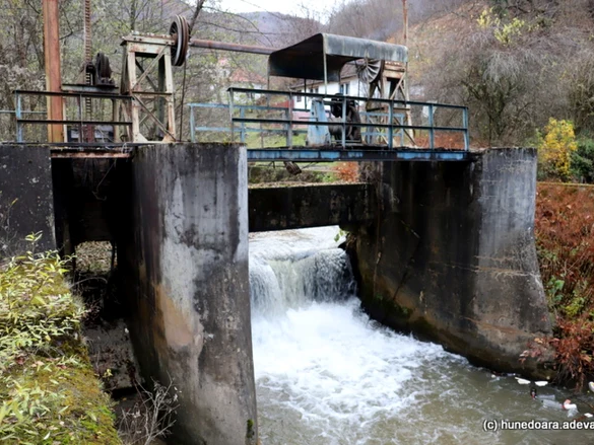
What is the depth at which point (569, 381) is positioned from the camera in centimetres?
925

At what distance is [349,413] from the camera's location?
8.33 metres

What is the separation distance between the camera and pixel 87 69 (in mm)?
10666

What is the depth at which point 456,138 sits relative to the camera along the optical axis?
2136 centimetres

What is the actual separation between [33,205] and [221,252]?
2.58 metres

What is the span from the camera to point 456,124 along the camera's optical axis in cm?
2245

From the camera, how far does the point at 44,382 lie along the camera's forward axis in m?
3.73

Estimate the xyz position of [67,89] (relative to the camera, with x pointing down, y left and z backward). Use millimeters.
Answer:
(-2842, 4906, -10316)

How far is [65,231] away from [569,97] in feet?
60.6

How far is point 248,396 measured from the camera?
264 inches

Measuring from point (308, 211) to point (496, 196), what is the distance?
4.16 m

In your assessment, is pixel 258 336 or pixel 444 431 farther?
pixel 258 336

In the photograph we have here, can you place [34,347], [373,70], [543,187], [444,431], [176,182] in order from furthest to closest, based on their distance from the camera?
[543,187] → [373,70] → [444,431] → [176,182] → [34,347]

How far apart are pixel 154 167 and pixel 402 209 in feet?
21.6

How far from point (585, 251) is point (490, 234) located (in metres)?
3.45

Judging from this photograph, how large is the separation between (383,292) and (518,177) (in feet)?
14.0

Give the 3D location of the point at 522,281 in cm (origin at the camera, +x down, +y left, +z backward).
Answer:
(115, -440, -962)

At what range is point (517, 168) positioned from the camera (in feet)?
31.9

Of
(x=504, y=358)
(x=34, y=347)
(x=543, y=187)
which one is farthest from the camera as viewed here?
(x=543, y=187)

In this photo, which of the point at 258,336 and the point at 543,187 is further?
the point at 543,187

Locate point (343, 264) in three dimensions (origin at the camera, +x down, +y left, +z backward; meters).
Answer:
(1.13, -1.26, -13.22)

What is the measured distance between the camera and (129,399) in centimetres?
842

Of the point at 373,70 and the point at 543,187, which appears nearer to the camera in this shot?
the point at 373,70
